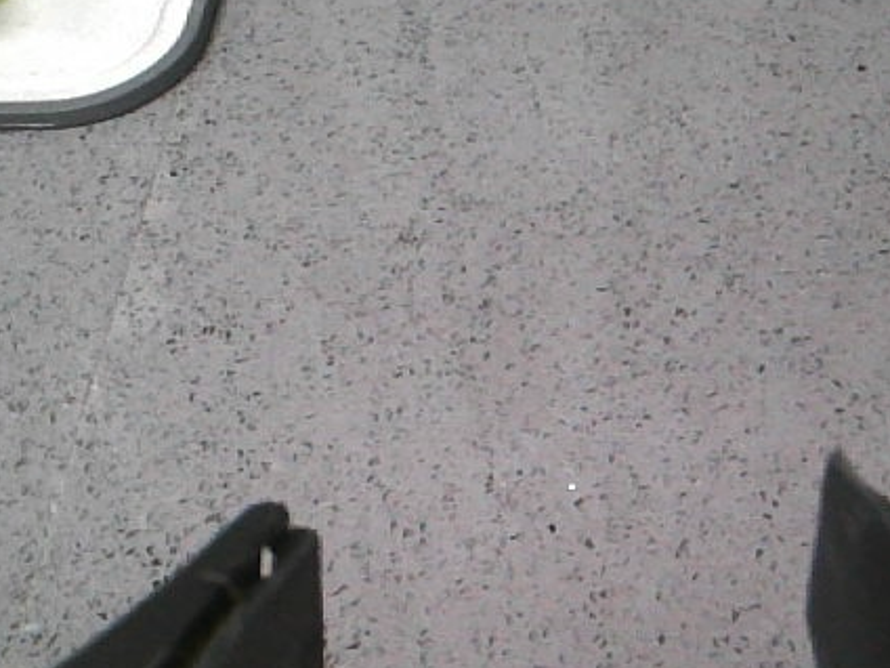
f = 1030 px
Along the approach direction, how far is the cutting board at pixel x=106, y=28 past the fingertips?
280 mm.
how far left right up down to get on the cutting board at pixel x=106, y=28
Left 159 mm, up 27 mm.
